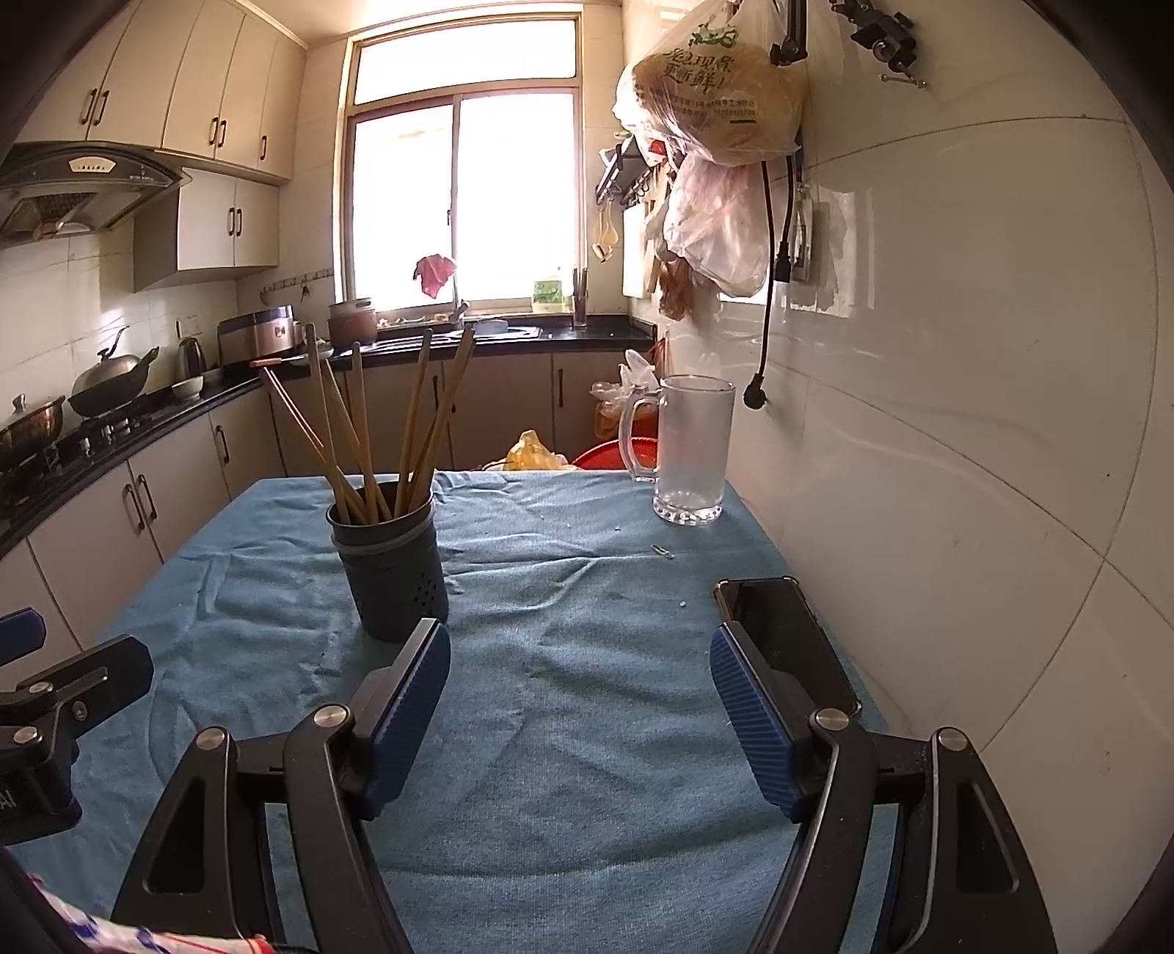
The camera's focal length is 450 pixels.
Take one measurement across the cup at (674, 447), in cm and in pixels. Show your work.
Real size ≈ 12.3 cm
Opposite edges: (618, 441), (727, 454)
Size in pixels = √((727 - 618)² + (454 - 441)²) = 110 px
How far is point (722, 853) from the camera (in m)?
0.17
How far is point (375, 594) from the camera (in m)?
0.29
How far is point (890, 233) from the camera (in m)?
0.31
